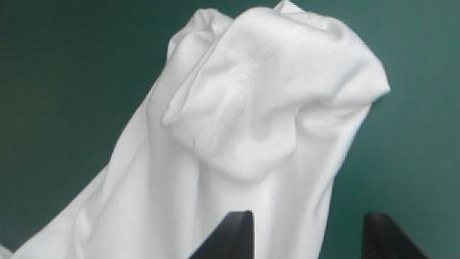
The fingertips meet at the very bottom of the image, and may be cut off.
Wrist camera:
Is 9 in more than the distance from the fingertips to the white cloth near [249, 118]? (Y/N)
Y
